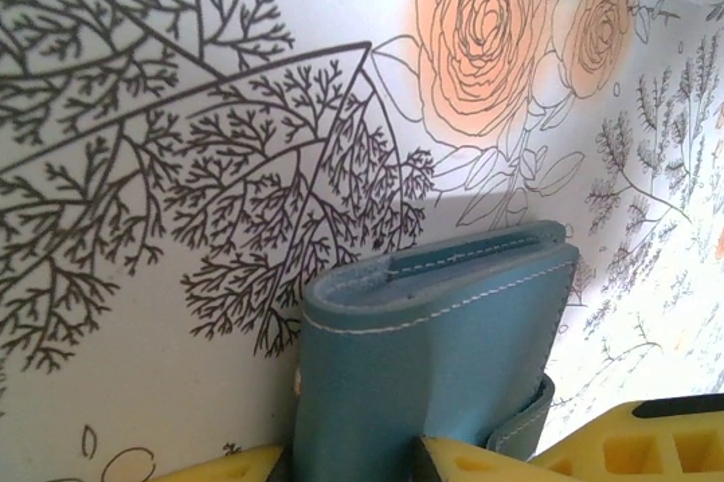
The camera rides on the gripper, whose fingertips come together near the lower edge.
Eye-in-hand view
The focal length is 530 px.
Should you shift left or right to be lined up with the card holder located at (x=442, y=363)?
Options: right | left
right
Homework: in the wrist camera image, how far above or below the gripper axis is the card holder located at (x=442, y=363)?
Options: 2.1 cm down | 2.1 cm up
2.1 cm up
